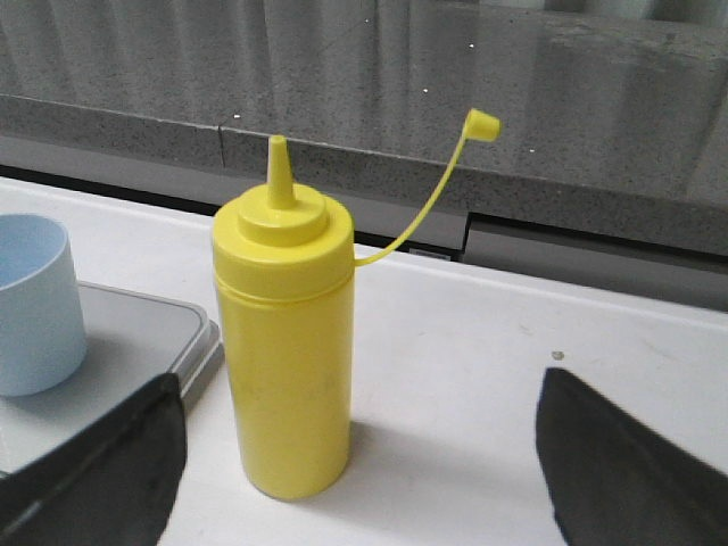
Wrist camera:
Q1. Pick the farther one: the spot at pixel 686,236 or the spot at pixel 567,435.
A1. the spot at pixel 686,236

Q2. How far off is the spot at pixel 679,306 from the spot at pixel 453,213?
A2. 19.6cm

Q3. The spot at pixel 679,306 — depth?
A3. 45.8cm

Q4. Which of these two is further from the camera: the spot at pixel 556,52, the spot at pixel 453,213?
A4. the spot at pixel 556,52

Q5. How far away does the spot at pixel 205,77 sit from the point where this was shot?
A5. 59.5cm

